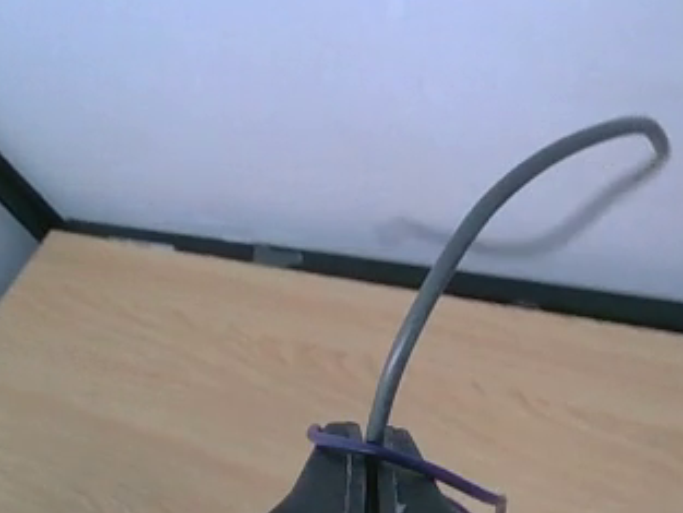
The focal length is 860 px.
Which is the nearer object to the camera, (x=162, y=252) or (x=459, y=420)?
(x=459, y=420)

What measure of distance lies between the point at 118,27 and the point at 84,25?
3.4 cm

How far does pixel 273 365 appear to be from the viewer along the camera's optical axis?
68.0 centimetres

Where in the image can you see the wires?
(459, 241)

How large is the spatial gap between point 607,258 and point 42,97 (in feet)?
1.651

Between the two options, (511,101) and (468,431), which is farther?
(468,431)

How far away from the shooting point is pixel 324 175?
67.2 centimetres

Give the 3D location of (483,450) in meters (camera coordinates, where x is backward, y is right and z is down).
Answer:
(-0.559, 0.091, 0.129)

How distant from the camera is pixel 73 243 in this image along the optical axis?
0.894 m

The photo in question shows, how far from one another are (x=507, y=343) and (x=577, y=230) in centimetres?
9.4

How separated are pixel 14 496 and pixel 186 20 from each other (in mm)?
407

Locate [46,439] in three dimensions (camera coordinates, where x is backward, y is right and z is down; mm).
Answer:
(-725, -255, 156)

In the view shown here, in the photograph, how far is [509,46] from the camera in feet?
1.590

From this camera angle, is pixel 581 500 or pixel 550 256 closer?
pixel 581 500

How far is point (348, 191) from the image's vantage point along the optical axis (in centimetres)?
67.5

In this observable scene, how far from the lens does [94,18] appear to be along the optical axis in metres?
0.643

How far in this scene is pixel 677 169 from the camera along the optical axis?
49.8cm

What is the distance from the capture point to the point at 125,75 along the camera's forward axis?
684mm
